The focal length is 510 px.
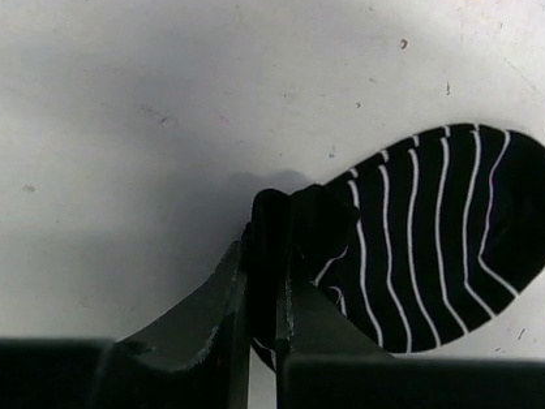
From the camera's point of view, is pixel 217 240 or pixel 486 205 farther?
pixel 486 205

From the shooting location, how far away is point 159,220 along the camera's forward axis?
0.142 metres

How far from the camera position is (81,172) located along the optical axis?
0.420ft

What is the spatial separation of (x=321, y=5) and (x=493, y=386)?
12.3cm

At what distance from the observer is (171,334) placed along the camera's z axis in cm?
8.3

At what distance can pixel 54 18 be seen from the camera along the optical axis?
0.112 m

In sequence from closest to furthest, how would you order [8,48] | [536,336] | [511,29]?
[8,48], [511,29], [536,336]

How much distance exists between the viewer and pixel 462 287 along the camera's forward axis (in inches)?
7.87

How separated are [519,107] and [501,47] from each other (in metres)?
0.027

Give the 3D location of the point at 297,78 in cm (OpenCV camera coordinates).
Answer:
(0.7, -3.5, 14.2)

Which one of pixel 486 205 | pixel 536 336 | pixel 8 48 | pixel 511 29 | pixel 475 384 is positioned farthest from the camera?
pixel 536 336

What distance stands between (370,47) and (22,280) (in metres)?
0.115

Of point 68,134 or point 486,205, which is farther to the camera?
point 486,205

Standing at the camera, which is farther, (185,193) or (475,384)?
(185,193)

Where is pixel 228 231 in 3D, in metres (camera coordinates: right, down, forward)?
(-0.013, 0.008, 0.153)

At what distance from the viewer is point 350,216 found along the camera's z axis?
0.540ft

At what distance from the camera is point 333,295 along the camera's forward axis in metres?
0.173

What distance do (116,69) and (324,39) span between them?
0.185ft

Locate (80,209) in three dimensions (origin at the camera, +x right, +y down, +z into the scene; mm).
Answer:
(-49, 1, 132)

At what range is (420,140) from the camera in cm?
16.9

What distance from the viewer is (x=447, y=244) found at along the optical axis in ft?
0.620

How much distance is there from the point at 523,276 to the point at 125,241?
0.163m

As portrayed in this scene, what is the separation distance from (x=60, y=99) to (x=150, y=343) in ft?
0.225
